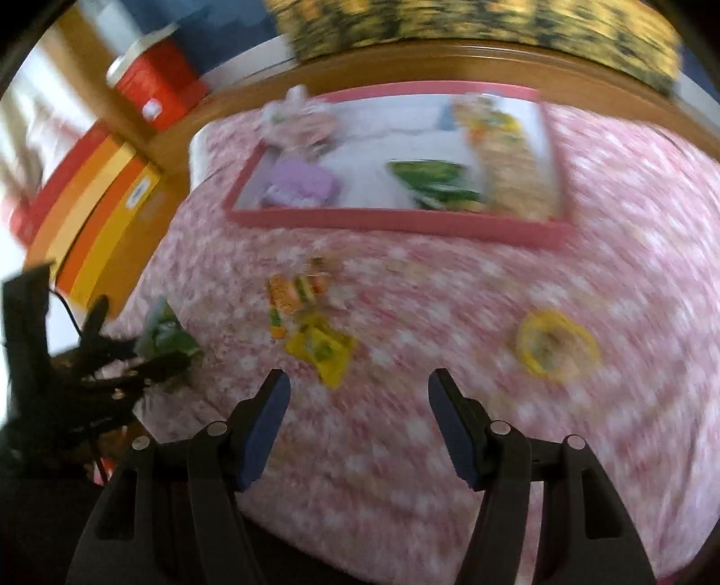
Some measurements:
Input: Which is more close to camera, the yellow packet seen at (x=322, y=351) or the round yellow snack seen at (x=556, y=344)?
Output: The round yellow snack
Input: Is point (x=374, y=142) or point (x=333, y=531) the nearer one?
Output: Point (x=333, y=531)
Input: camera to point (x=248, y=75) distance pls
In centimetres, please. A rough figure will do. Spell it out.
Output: Thirty-four centimetres
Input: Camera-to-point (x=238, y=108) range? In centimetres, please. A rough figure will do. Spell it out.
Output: Thirty centimetres
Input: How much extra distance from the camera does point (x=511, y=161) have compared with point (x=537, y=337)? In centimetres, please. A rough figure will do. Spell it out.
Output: Three centimetres
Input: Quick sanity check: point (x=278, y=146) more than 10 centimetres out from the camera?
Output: Yep
